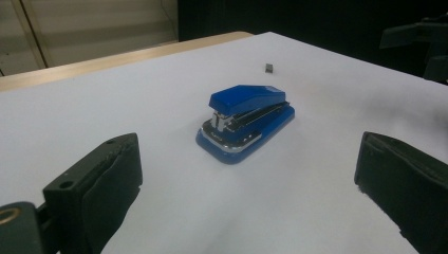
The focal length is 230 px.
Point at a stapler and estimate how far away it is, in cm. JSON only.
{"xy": [254, 112], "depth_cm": 25.1}
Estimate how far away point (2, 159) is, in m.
0.20
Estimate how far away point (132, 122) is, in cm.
26.2
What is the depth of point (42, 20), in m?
1.13
